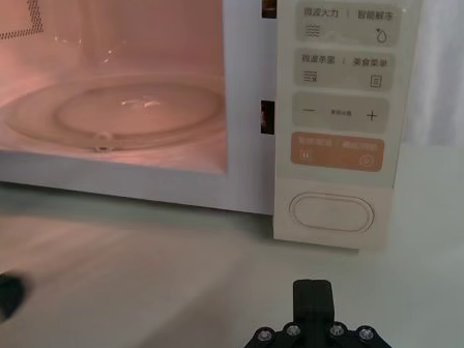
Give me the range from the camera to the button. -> Estimated at 27.9 centimeters.
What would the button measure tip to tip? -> around 5.8 centimeters
